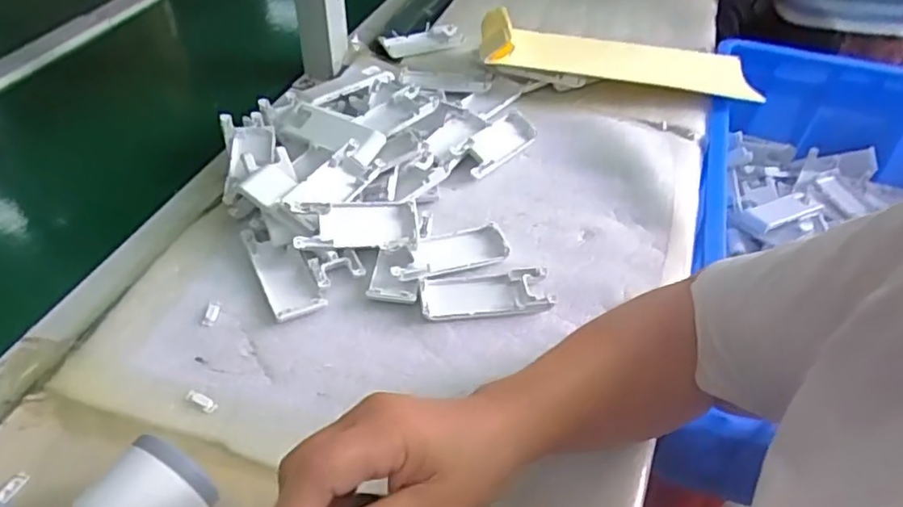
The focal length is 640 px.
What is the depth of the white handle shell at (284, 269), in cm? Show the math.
Opposite edges: (248, 228), (290, 319)
Physical size ≈ 8.0 cm
Apparent size = √((290 - 248)² + (319 - 228)²) = 100 px
Distance = focal length · physical size / apparent size = 640 · 8.0 / 100 = 51.2 cm
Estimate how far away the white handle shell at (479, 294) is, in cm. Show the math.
Opposite edges: (421, 313), (554, 297)
Physical size ≈ 10.6 cm
Apparent size = √((554 - 421)² + (313 - 297)²) = 134 px
Distance = focal length · physical size / apparent size = 640 · 10.6 / 134 = 50.6 cm
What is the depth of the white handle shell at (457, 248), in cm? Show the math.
Opposite edges: (390, 269), (508, 241)
Physical size ≈ 10.0 cm
Apparent size = √((508 - 390)² + (269 - 241)²) = 121 px
Distance = focal length · physical size / apparent size = 640 · 10.0 / 121 = 52.9 cm
